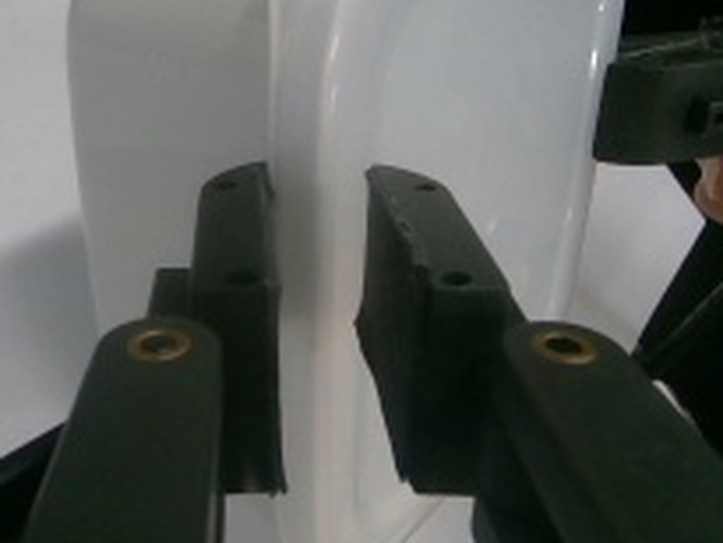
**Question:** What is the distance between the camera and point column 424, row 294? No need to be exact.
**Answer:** 8 cm

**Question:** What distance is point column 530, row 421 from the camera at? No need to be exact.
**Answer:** 7 cm

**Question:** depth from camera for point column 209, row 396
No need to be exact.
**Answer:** 7 cm

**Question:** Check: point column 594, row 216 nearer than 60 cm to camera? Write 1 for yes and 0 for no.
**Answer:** 1

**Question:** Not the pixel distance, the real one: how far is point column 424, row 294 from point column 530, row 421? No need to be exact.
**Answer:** 2 cm

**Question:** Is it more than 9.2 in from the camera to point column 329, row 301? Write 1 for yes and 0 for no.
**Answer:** 0

